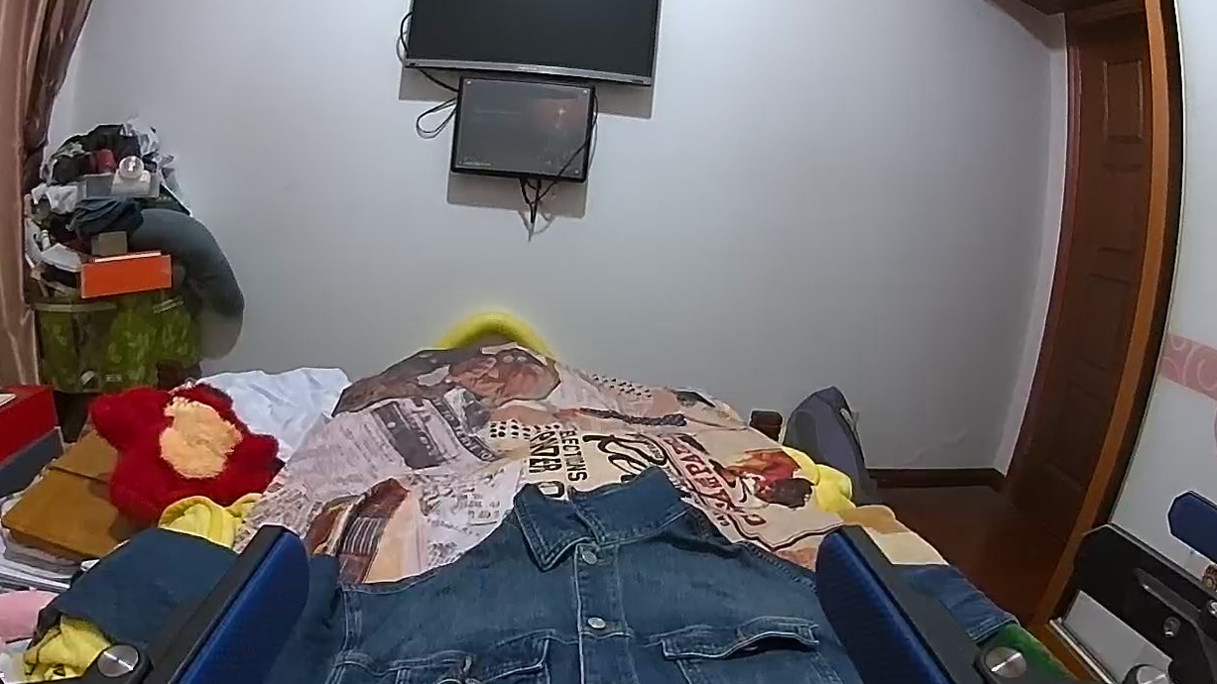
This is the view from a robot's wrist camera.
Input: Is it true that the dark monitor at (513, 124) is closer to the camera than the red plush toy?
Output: No
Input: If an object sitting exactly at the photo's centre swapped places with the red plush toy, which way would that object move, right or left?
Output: Left
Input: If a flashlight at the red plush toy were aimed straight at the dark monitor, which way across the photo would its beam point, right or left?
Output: Right
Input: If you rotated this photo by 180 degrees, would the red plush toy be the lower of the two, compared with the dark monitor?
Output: No
